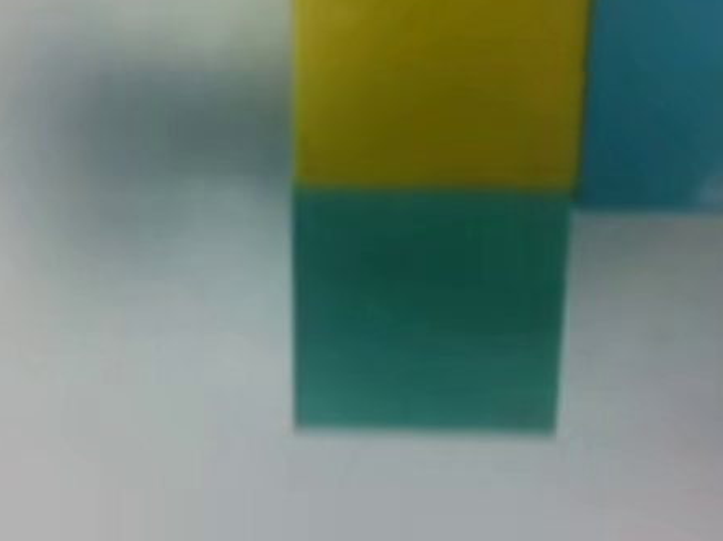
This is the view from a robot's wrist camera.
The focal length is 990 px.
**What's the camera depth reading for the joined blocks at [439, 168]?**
approx. 13 centimeters

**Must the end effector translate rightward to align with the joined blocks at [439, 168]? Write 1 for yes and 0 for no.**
1

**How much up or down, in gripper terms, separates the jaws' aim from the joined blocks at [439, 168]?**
up by 2 centimeters

